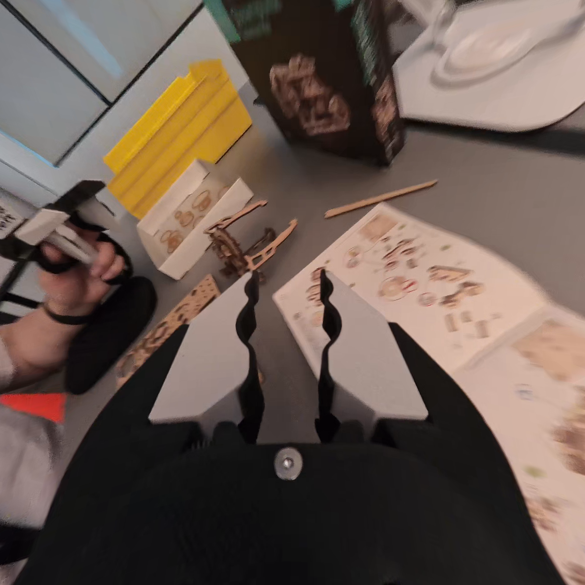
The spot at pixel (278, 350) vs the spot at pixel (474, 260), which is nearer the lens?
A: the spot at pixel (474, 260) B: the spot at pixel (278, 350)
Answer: A: the spot at pixel (474, 260)
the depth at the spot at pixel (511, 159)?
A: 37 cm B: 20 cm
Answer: B: 20 cm
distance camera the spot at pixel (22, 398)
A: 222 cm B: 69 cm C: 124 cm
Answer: C: 124 cm
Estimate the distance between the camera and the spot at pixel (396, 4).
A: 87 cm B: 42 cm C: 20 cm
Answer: A: 87 cm
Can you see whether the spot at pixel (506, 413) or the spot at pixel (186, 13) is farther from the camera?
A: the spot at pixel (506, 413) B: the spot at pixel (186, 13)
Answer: B: the spot at pixel (186, 13)
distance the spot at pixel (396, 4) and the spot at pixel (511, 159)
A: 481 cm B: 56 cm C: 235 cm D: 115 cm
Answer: D: 115 cm
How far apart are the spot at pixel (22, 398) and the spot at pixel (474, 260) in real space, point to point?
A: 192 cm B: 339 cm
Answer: A: 192 cm
